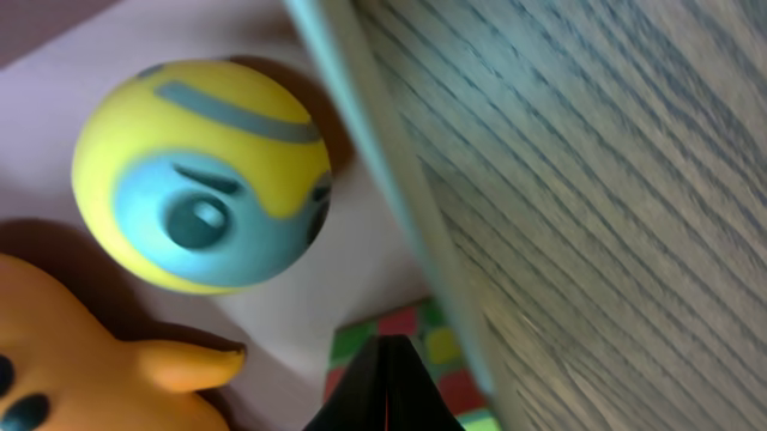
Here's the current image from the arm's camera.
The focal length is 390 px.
**I'm wondering whether the yellow goggle-eyed ball is less wide than 9cm. Return a boolean.**
true

